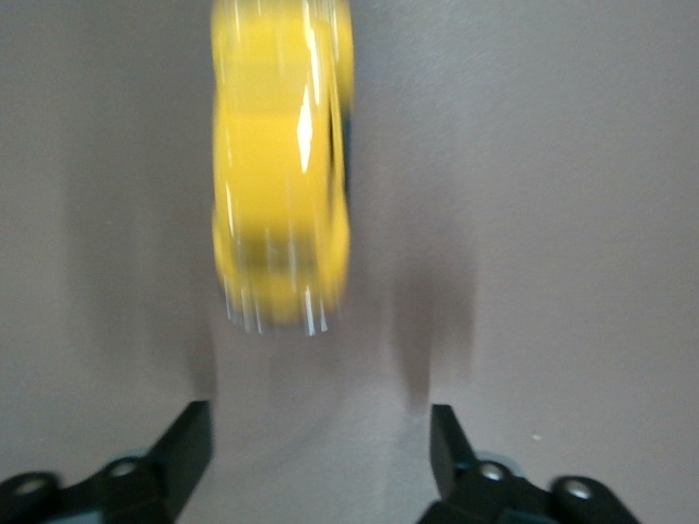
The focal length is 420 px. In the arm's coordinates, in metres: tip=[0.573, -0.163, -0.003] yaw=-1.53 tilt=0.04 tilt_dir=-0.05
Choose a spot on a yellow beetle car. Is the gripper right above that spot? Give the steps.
Yellow beetle car: at (282, 51)
Going straight down, the gripper lands at: (324, 417)
Error right in the image: about -0.007 m
Error up in the image: about 0.119 m
Image right, in the arm's axes = (cos(yaw), sin(yaw)) = (cos(-1.53), sin(-1.53)) = (0.041, -0.999)
Image up, in the arm's axes = (-sin(yaw), cos(yaw)) = (0.999, 0.041)
Move = error right * image right + error up * image up = -0.007 * (0.041, -0.999) + 0.119 * (0.999, 0.041) = (0.119, 0.012) m
Goal = tip + move = (0.573, -0.163) + (0.119, 0.012) = (0.692, -0.151) m
Distance to move = sqrt(0.119^2 + 0.012^2) = 0.120 m
Lined up (within 0.02 m)? 0.120 >= 0.02, so no
